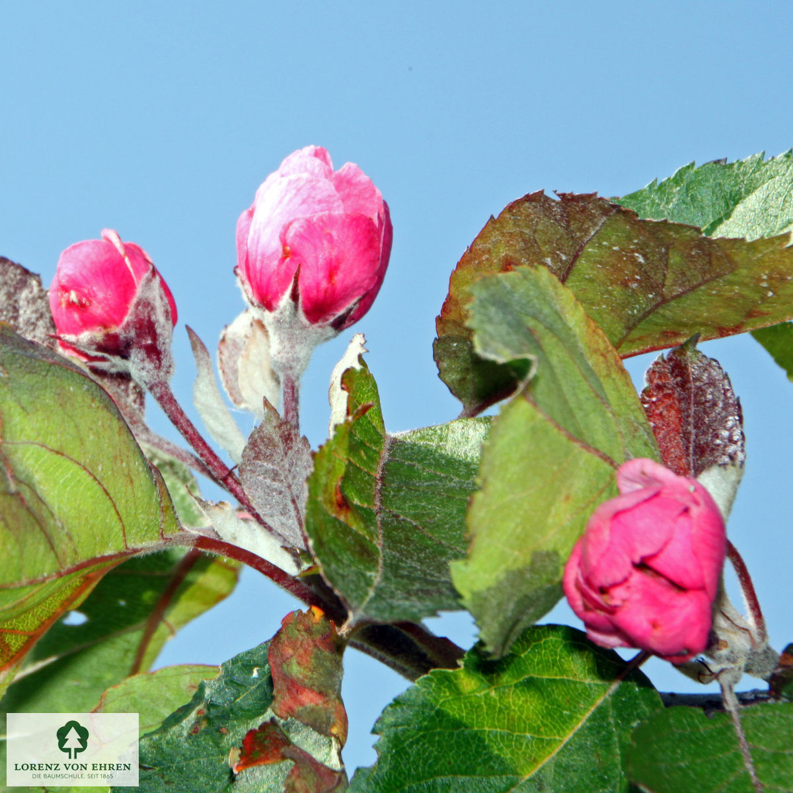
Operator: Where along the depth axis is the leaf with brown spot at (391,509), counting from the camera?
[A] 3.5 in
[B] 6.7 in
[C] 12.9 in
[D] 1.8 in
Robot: B
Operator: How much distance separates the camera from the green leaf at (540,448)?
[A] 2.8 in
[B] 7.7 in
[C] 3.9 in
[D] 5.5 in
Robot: D
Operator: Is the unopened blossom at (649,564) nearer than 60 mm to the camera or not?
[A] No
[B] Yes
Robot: A
